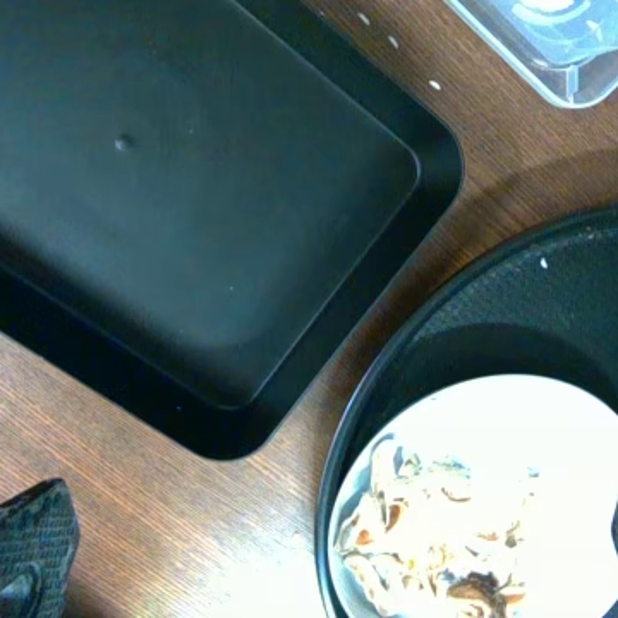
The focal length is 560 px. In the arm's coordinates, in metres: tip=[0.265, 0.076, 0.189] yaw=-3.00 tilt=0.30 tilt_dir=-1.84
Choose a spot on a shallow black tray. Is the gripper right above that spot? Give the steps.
Shallow black tray: at (163, 182)
Going straight down, the gripper lands at: (302, 304)
Error right in the image ≈ -0.067 m
Error up in the image ≈ 0.061 m
Image right, in the arm's axes = (cos(yaw), sin(yaw)) = (cos(-3.00), sin(-3.00)) = (-0.990, -0.141)
Image up, in the arm's axes = (-sin(yaw), cos(yaw)) = (0.141, -0.990)
Move = error right × image right + error up × image up = -0.067 × (-0.990, -0.141) + 0.061 × (0.141, -0.990) = (0.075, -0.051) m
Target = tip + move = (0.265, 0.076) + (0.075, -0.051) = (0.340, 0.025) m
Length of the move = √(0.075² + (-0.051)²) = 0.091 m
Lined up (within 0.02 m)? 0.091 ≥ 0.02, so no
